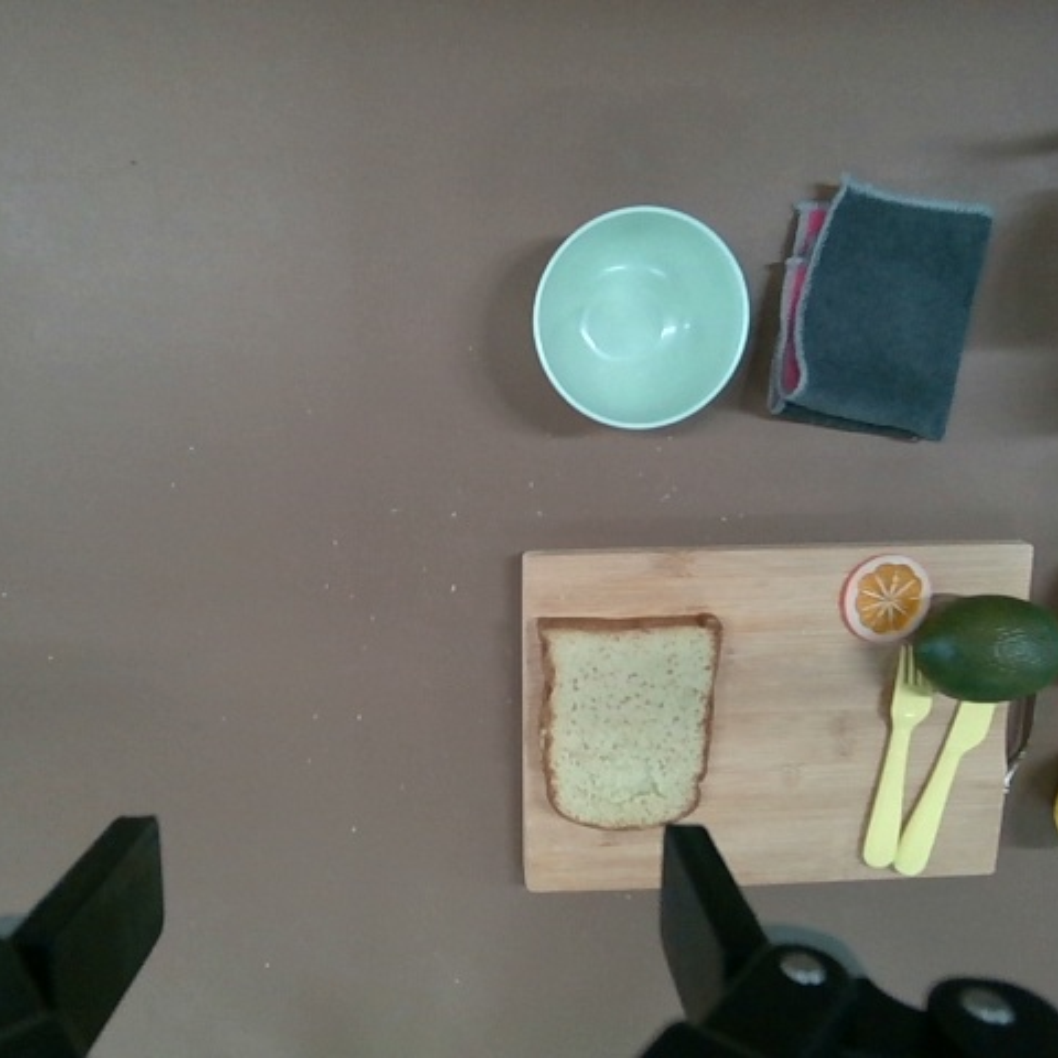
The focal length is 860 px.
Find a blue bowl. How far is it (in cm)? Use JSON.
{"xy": [642, 296], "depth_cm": 50.4}
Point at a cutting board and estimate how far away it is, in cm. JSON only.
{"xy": [801, 684], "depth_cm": 55.8}
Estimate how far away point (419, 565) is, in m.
0.55
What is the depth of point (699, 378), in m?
0.49
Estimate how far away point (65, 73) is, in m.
0.49
